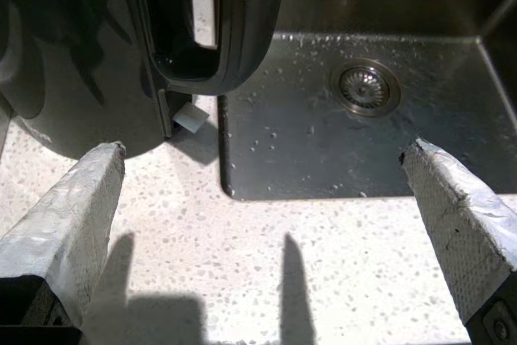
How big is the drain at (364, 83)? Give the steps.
Real size ~ 10.6 cm
Endpoints: (349, 61), (385, 113)
Size in the image = sqrt((385 - 349)**2 + (113 - 61)**2) = 63 px
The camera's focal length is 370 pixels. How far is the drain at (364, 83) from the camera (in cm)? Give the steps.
Distance from the camera = focal length * real size / size in the image = 370 * 10.6 / 63 = 62.3 cm
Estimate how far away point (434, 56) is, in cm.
62.8
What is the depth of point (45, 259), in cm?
7.9
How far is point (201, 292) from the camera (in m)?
0.231
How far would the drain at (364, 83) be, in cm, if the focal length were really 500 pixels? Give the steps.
Distance from the camera = focal length * real size / size in the image = 500 * 10.6 / 63 = 84.1 cm
